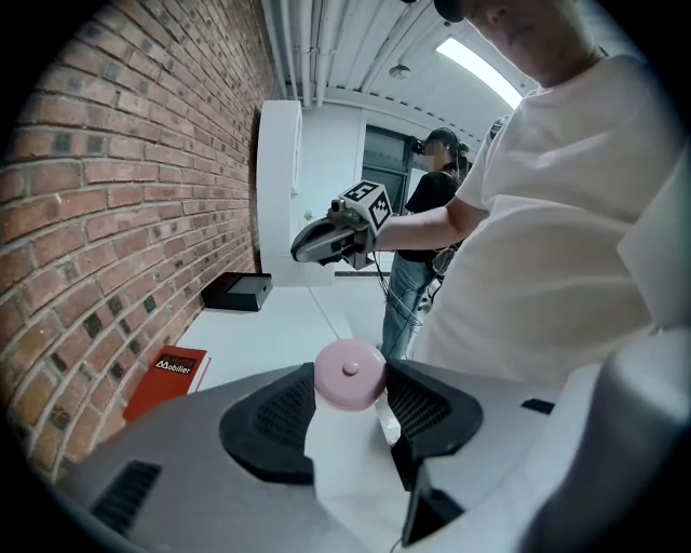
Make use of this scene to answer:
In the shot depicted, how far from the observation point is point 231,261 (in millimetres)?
828

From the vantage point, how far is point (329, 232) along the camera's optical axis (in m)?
0.262

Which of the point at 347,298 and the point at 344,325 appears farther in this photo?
the point at 347,298

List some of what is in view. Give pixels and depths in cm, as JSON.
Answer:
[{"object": "round pink tape measure", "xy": [350, 374], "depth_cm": 9.5}]

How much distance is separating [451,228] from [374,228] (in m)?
0.226

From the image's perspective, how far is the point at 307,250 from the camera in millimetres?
240

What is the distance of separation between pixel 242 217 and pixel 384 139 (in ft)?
8.810

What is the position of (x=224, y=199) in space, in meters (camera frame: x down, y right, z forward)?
(-0.424, -0.648, 0.678)

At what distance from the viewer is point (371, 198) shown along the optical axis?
9.67 inches

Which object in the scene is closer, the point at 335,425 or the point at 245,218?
the point at 335,425

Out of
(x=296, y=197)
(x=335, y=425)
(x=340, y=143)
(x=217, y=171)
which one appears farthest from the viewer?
(x=340, y=143)

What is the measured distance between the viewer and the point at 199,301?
52.6 centimetres

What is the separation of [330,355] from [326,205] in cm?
244.9

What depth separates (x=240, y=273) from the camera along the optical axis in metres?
0.716

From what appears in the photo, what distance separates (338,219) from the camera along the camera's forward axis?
0.931 ft

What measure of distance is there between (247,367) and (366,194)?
502mm

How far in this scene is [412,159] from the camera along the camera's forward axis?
2.412 meters

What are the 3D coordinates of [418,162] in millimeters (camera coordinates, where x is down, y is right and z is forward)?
(-2148, 1278, 2452)
